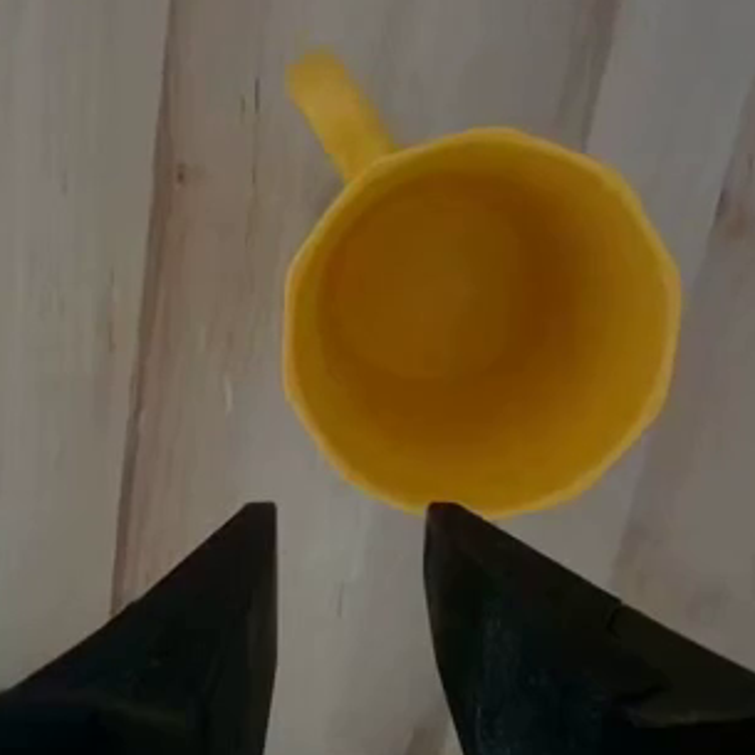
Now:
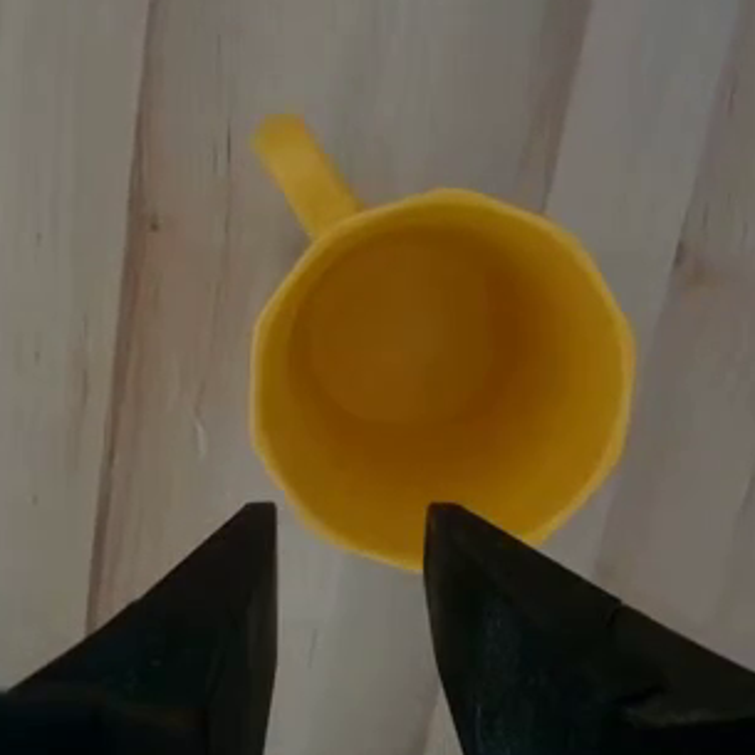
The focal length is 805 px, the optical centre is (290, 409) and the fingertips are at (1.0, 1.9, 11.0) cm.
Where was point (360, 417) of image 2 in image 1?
[391, 372]
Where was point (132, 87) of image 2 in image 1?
[159, 31]
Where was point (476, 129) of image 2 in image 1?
[514, 72]
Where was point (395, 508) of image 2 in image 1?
[428, 462]
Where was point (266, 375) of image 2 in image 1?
[297, 325]
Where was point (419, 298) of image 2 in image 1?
[453, 247]
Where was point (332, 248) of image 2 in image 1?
[367, 191]
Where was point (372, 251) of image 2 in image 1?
[407, 194]
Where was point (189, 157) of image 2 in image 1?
[217, 103]
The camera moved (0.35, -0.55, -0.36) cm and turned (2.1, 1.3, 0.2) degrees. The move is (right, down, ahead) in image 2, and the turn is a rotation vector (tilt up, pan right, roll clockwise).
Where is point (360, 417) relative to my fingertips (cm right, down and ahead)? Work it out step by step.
Match in image 1: (391, 372)
Lens distortion: small
With the camera's turn undone = (391, 372) rotated by (-2.1, -1.3, -0.2) degrees = (372, 401)
Shift in y = 401 - 417 = -16 px
Pixels from centre = 401 - 409 = -8 px
Depth = (focal length × move down - pixels from centre × move ahead) / shift = (805 × (-0.55) - (-8) × (-0.36)) / (-16) = (-442.75 - 2.88) / (-16) = -445.63 / (-16) = 27.9 cm
Right of the camera = (x - centre x) × depth / focal length = (360 - 290) × 27.9 / 805 = 2.4 cm
Down from the camera = (y - centre y) × depth / focal length = (417 - 409) × 27.9 / 805 = 0.3 cm
Offset = (right, down, depth) - fingertips = (2.4, 0.3, 27.9) - (1.0, 1.9, 11.0) = (1.4, -1.6, 16.9) cm
Between the fingers? no
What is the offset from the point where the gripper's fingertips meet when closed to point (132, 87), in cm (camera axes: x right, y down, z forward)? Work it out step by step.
Match in image 1: (159, 31)
Lens distortion: small
With the camera's turn undone = (159, 31) rotated by (-2.1, -1.3, -0.2) degrees = (141, 65)
Shift in y = 65 - 87 = -22 px
Pixels from centre = 65 - 409 = -344 px
Depth = (focal length × move down - pixels from centre × move ahead) / shift = (805 × (-0.55) - (-344) × (-0.36)) / (-22) = (-442.75 - 123.84) / (-22) = -566.59 / (-22) = 25.8 cm
Right of the camera = (x - centre x) × depth / focal length = (132 - 290) × 25.8 / 805 = -5.1 cm
Down from the camera = (y - centre y) × depth / focal length = (87 - 409) × 25.8 / 805 = -10.3 cm
Offset = (right, down, depth) - fingertips = (-5.1, -10.3, 25.8) - (1.0, 1.9, 11.0) = (-6.1, -12.2, 14.8) cm
Between the fingers? no
